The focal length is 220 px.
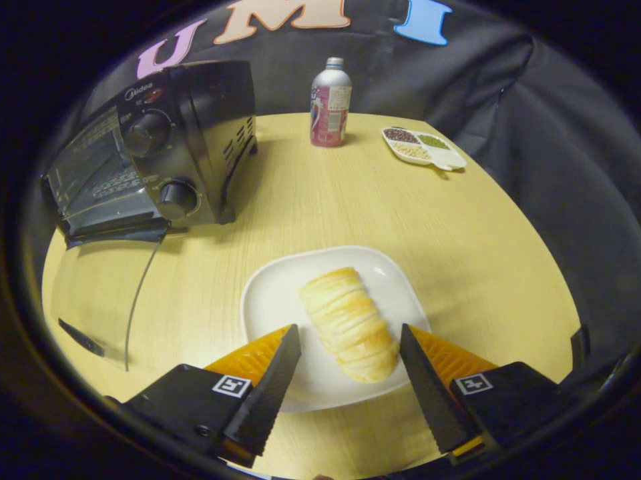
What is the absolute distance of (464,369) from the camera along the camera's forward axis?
0.07m

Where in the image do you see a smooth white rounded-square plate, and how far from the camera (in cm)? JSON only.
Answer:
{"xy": [268, 300], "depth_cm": 17.7}

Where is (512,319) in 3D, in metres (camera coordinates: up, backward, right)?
(-0.097, -0.150, 0.200)

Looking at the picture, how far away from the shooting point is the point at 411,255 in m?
0.21

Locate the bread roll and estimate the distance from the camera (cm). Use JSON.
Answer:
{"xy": [350, 323], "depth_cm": 14.8}

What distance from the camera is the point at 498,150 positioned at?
1.728ft

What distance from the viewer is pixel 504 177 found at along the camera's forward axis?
1.804 ft

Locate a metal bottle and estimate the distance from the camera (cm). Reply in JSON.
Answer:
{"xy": [330, 101], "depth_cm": 28.1}

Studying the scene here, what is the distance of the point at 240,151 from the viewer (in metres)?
0.27

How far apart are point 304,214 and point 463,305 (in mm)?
200

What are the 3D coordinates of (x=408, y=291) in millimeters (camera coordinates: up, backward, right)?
(-52, -175, 76)

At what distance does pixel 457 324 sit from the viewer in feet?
0.52

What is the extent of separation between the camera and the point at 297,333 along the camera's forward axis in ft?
0.47

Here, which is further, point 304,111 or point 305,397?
point 304,111

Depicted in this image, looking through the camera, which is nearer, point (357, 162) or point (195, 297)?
point (195, 297)

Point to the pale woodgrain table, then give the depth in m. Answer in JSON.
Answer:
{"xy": [489, 267], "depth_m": 0.192}

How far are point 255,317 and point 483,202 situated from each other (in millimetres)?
347

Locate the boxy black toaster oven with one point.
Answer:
(155, 150)

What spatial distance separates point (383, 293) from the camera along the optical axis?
0.17 m

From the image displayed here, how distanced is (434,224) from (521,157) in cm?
64.1

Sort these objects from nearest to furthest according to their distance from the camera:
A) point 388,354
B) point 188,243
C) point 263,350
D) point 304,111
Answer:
point 263,350, point 388,354, point 188,243, point 304,111

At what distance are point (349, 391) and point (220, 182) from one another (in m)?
0.25
